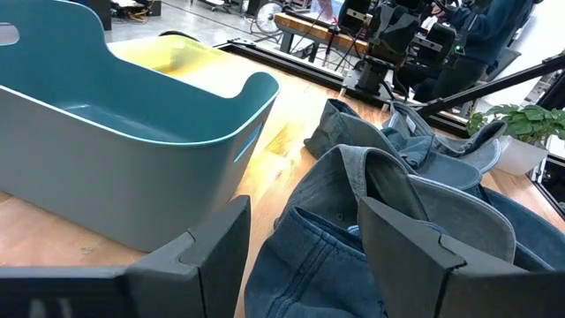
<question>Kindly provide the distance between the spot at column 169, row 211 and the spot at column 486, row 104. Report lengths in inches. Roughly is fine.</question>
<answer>Roughly 29 in.</answer>
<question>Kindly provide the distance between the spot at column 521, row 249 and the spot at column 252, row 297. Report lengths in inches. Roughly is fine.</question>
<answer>Roughly 11 in.</answer>
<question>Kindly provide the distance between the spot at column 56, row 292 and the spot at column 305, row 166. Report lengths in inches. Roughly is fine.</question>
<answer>Roughly 14 in.</answer>
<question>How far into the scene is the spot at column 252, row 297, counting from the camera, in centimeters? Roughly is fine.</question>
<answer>The spot at column 252, row 297 sits about 20 cm away.</answer>
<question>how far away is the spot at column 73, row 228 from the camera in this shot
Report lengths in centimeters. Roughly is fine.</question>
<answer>About 23 cm from the camera.</answer>
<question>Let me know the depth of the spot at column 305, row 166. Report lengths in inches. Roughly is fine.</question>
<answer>Close to 16 in.</answer>
